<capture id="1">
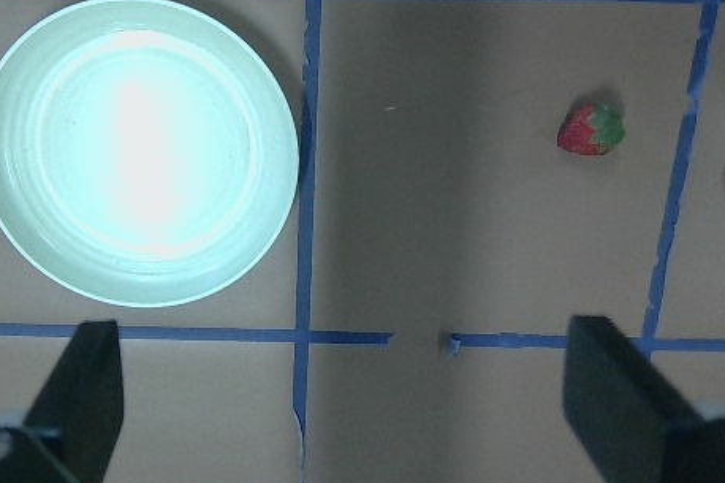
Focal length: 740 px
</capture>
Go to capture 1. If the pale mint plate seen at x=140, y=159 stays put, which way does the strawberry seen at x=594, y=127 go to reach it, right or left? left
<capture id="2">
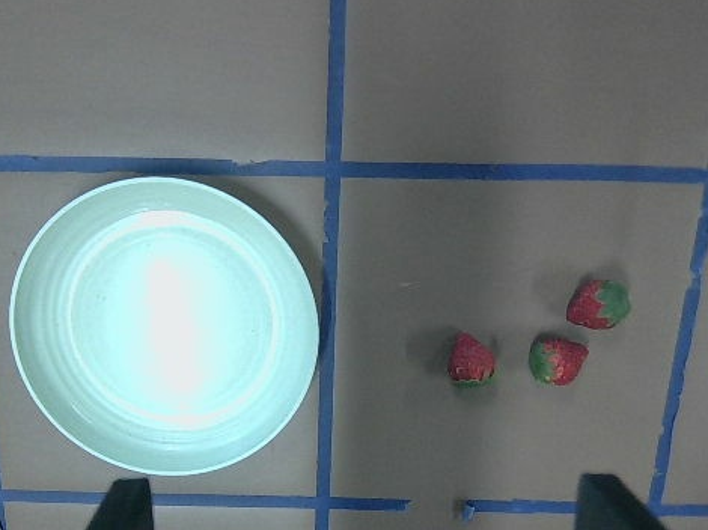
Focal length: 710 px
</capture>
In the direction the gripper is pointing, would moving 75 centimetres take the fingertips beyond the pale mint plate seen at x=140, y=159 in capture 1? Yes.
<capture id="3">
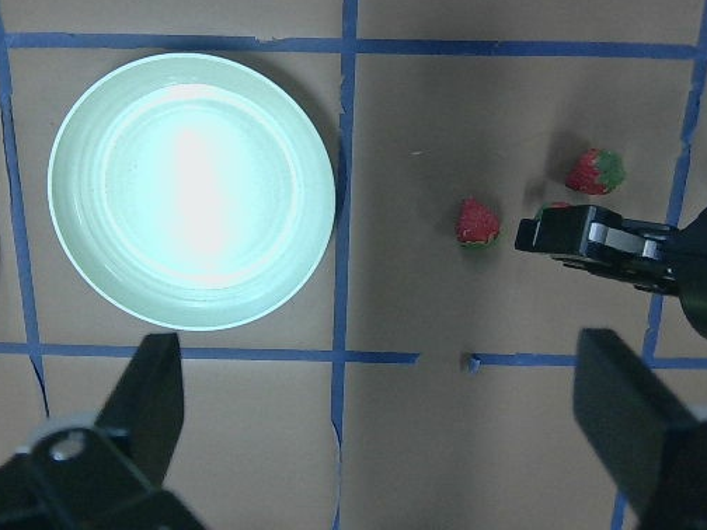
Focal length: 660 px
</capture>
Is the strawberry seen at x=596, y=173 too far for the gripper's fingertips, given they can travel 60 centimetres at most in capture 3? No.
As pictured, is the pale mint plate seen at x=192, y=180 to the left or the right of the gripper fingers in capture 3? left
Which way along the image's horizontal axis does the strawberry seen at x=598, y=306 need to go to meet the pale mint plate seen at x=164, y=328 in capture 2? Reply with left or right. left
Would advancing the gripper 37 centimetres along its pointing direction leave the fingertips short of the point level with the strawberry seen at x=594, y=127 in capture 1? No.
